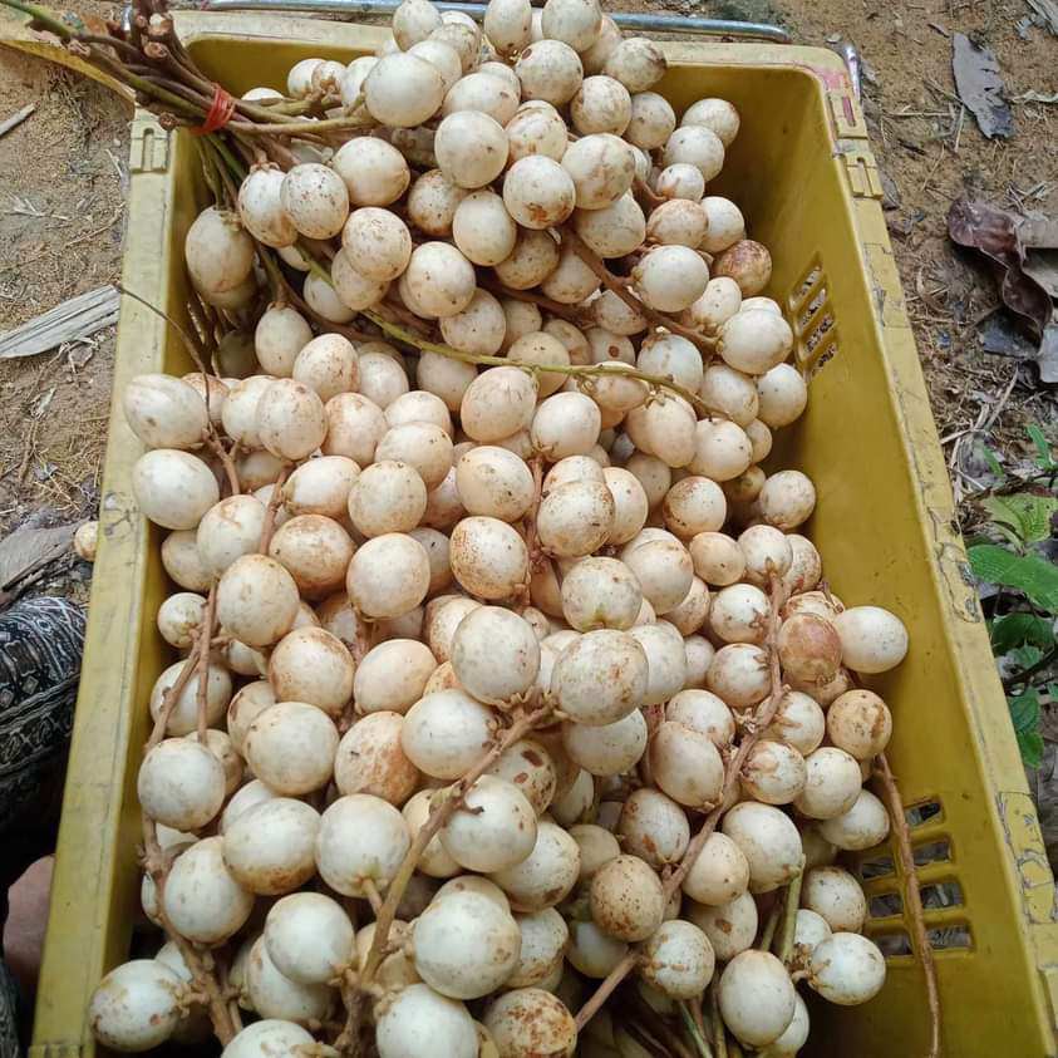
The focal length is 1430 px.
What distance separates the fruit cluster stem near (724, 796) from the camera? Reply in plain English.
Relative to the camera, the fruit cluster stem near (724, 796) sits at a depth of 0.617 m.
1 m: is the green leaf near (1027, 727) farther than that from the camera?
No
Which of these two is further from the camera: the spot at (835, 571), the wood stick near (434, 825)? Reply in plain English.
Checking the spot at (835, 571) against the wood stick near (434, 825), the farther from the camera turns out to be the spot at (835, 571).
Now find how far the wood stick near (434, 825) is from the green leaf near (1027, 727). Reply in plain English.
A string stretched from the green leaf near (1027, 727) to the wood stick near (434, 825) would measure 0.392 m.
